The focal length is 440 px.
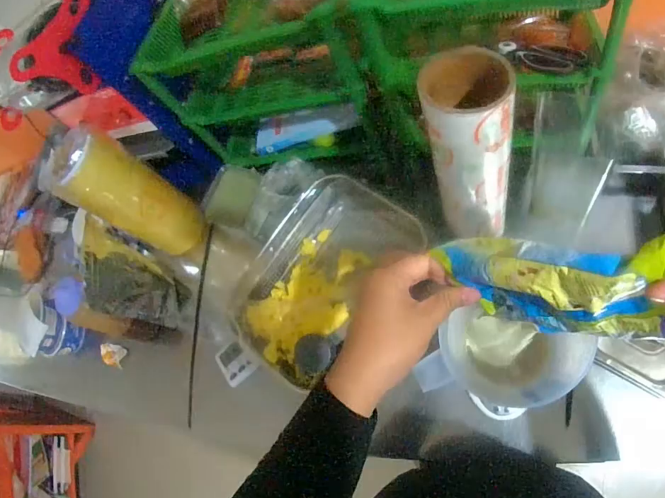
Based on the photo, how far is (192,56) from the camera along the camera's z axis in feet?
1.968

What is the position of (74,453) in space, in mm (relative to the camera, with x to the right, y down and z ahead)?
(-1319, 861, 1658)

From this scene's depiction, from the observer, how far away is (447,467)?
550 mm

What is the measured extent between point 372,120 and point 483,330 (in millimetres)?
397

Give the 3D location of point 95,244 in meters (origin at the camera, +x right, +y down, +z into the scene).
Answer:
(-0.393, -0.024, 0.635)

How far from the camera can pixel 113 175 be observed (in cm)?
64.1

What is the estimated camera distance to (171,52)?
582mm

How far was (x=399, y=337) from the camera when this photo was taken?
34.0 centimetres

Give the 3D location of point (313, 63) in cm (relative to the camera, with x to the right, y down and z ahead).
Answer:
(-4.6, -30.0, 66.1)

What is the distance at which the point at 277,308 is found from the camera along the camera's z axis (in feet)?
2.181

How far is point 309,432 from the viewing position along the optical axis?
0.345m

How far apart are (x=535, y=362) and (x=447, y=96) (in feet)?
1.098

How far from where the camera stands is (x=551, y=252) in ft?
0.801

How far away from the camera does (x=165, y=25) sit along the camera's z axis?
56.7 centimetres
